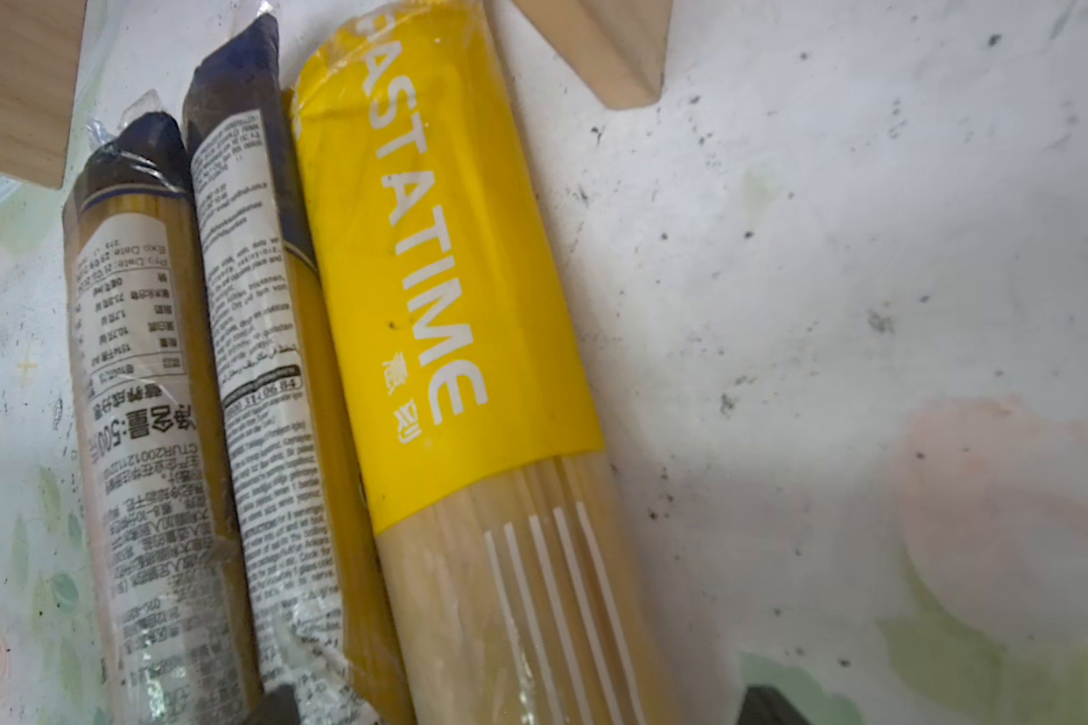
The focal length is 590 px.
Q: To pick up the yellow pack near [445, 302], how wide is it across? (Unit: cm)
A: Approximately 6.6 cm.
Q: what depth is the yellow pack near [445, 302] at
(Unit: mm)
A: Depth: 146 mm.
